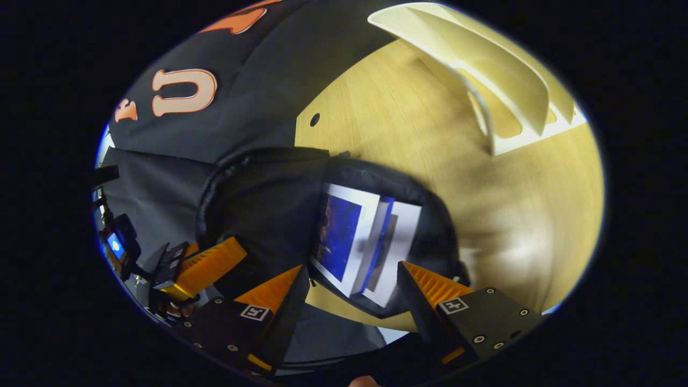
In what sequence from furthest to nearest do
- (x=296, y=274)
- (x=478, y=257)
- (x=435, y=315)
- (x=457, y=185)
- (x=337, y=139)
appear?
(x=337, y=139)
(x=457, y=185)
(x=478, y=257)
(x=296, y=274)
(x=435, y=315)

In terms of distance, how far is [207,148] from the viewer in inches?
24.51

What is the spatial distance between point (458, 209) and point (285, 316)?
22.7cm

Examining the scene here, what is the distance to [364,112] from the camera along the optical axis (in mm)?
347

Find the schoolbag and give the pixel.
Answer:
(258, 198)

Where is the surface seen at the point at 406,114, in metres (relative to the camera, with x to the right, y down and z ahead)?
(0.109, -0.174, 0.265)

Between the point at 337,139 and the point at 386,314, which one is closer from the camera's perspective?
the point at 386,314

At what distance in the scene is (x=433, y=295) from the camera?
0.264ft

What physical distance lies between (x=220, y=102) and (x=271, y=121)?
0.858ft

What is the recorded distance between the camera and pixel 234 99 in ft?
1.346

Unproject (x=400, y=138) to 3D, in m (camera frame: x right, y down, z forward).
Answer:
(0.095, -0.118, 0.272)

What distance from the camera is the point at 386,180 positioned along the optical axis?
0.252 metres

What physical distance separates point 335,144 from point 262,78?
0.366 m

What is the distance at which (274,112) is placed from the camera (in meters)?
0.569

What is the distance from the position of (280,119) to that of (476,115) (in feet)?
2.292

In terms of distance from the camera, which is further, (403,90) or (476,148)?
(403,90)

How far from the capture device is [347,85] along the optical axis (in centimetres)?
41.0

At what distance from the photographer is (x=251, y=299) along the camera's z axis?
79 mm
